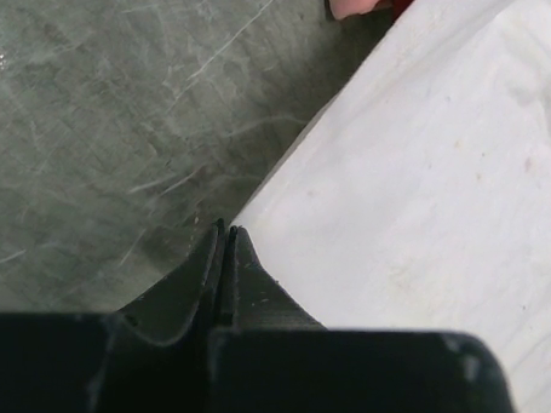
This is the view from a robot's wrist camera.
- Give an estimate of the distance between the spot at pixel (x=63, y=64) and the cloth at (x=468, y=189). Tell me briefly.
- Just about 33.5 cm.
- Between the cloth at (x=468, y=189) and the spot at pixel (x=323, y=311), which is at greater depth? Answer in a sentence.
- I think the cloth at (x=468, y=189).
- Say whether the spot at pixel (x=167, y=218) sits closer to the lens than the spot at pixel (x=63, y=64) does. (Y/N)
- N
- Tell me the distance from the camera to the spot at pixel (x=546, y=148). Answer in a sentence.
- I'd say 48.2 cm.
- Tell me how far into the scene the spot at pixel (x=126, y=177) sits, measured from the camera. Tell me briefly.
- 20.5 cm from the camera.
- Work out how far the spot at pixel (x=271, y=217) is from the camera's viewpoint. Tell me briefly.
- 25.5 cm, roughly.
